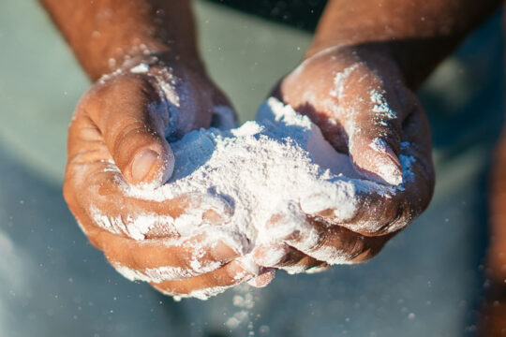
Question: the depth at the pile of white powder located at (261,177)? Use centimeters.
Answer: 34.4

Question: how big is the pile of white powder located at (261,177) lengthwise
Use centimeters.
Answer: 14.5

